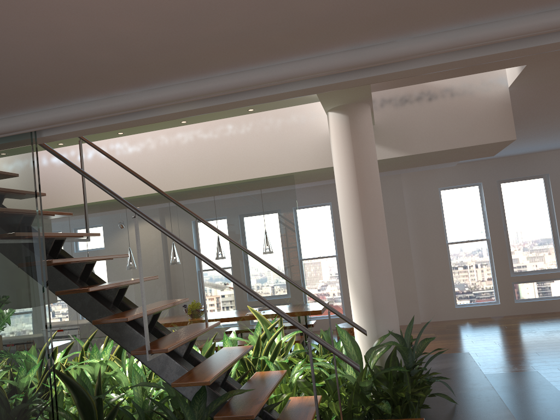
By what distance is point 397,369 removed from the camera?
3.03 m

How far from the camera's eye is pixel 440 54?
1969mm

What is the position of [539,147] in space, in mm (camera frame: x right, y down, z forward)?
(4109, -992, 7680)

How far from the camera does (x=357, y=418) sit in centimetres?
302

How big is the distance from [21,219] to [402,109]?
3126mm

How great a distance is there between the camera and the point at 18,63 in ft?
5.54

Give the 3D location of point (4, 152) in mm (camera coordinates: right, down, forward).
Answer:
(-1319, -273, 2319)

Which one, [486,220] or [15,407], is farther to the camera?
[486,220]

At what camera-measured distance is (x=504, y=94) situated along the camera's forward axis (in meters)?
4.04

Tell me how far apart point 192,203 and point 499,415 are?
10.2 feet

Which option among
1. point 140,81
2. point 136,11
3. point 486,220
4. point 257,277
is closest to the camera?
point 136,11

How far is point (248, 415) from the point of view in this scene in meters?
2.25

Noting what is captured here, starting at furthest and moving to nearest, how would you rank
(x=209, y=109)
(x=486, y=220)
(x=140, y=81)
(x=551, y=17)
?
(x=486, y=220) > (x=209, y=109) > (x=140, y=81) > (x=551, y=17)

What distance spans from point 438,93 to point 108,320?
3204mm

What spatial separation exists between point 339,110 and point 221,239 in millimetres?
1820

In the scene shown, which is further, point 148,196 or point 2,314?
point 148,196

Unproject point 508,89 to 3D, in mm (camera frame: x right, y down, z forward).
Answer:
(1899, -1003, 4034)

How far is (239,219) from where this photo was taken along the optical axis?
182 inches

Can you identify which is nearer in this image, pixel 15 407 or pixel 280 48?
pixel 280 48

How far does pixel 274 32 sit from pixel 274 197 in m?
2.93

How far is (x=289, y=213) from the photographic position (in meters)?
4.53

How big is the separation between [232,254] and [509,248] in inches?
230

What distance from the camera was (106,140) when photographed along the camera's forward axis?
4.81 metres
